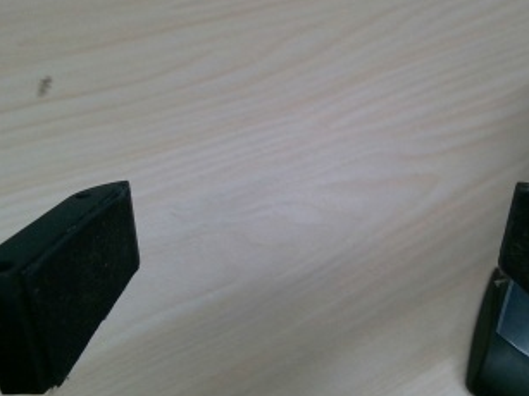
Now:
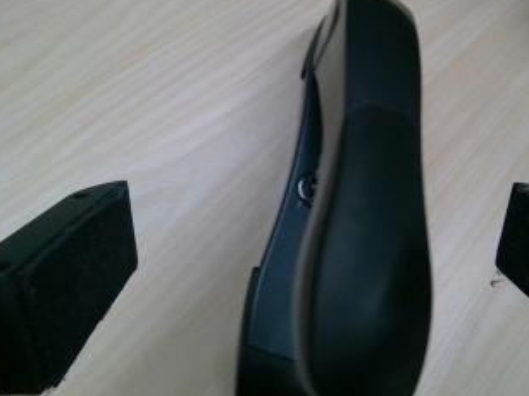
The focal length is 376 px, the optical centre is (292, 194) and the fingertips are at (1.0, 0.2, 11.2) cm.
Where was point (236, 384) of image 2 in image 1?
[467, 368]
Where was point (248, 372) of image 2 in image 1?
[493, 361]
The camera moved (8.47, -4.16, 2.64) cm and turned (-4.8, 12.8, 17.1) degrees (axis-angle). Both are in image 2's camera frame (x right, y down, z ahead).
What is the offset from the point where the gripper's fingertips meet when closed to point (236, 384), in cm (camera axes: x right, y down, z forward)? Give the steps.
Match in image 1: (467, 368)
Lens distortion: small
Without the rotation = (467, 368) rotated by (4.8, -12.8, -17.1) degrees = (404, 279)
Disparity in x = 404 - 236 = 168 px
Pixels from centre = 404 - 292 = 112 px
Depth = (focal length * move right - pixels from centre * move ahead) / disparity = (376 * 8.47 - 112 * 2.64) / 168 = (3184.72 - 295.68) / 168 = 2889.04 / 168 = 17.2 cm
Right of the camera = (x - centre x) * depth / focal length = (236 - 292) * 17.2 / 376 = -2.6 cm
Down from the camera = (y - centre y) * depth / focal length = (384 - 194) * 17.2 / 376 = 8.7 cm
From the fingertips = (right, down, depth) - fingertips = (-2.6, 8.7, 17.2) - (1.0, 0.2, 11.2) = (-3.6, 8.5, 6.0) cm
Between the fingers? no
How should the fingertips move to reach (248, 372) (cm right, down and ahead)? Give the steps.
Match in image 1: (493, 361)
Lens distortion: small
Without the rotation = (493, 361) rotated by (4.8, -12.8, -17.1) degrees = (422, 265)
Disparity in x = 422 - 248 = 174 px
Pixels from centre = 422 - 292 = 130 px
Depth = (focal length * move right - pixels from centre * move ahead) / disparity = (376 * 8.47 - 130 * 2.64) / 174 = (3184.72 - 343.2) / 174 = 2841.52 / 174 = 16.3 cm
Right of the camera = (x - centre x) * depth / focal length = (248 - 292) * 16.3 / 376 = -1.9 cm
Down from the camera = (y - centre y) * depth / focal length = (372 - 194) * 16.3 / 376 = 7.7 cm
From the fingertips = (right, down, depth) - fingertips = (-1.9, 7.7, 16.3) - (1.0, 0.2, 11.2) = (-2.9, 7.5, 5.1) cm
Between the fingers? no
